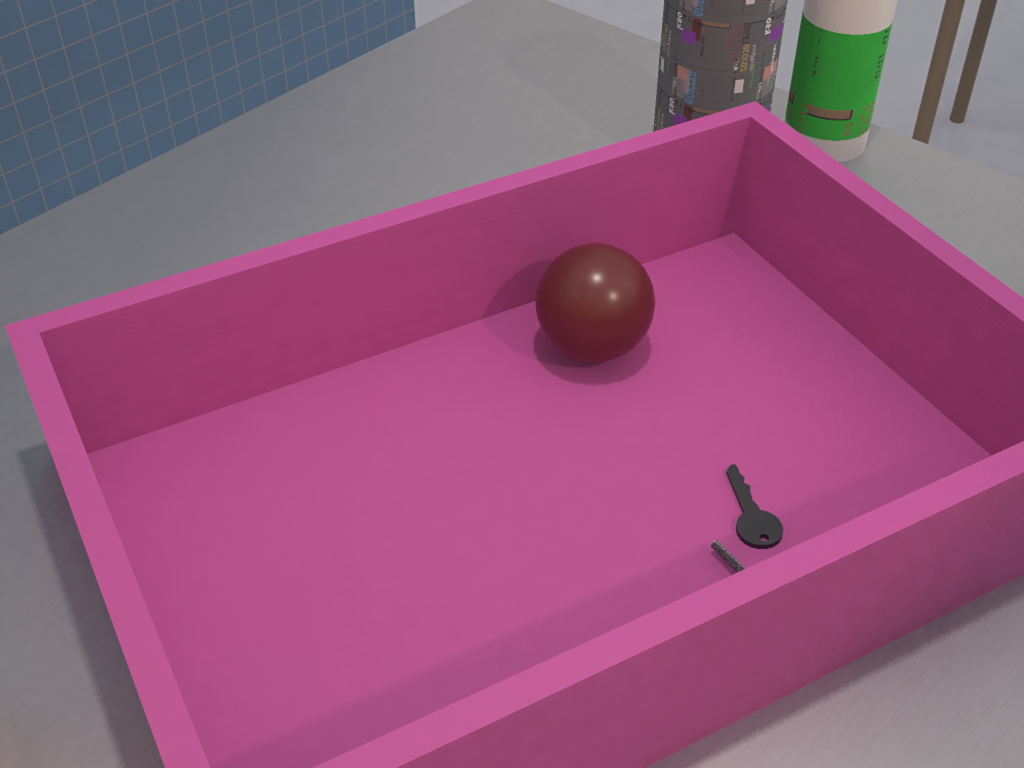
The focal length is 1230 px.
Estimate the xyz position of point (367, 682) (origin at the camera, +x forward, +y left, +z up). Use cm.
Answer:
(46.1, 5.4, -11.2)

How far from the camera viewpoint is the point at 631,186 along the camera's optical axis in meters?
0.613

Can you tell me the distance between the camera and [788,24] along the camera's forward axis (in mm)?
2681

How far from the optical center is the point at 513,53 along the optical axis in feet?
2.733

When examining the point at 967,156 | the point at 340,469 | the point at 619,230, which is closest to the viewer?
the point at 340,469

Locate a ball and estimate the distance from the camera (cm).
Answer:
[595, 302], 55.5 cm

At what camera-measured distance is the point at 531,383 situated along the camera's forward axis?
583 mm

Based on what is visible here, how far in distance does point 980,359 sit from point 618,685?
0.246 m

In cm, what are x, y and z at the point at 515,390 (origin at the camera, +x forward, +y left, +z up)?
(58.0, -0.2, -0.3)

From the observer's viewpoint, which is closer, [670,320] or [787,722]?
[787,722]

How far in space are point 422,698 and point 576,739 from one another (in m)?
0.079

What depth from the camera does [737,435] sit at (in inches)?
21.92

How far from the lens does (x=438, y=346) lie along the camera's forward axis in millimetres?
603

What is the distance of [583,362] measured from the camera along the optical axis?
59.4cm

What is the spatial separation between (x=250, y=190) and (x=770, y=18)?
30.6 cm

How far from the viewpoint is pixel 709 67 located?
659 mm

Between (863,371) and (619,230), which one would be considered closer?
(863,371)

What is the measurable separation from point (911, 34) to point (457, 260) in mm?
2345
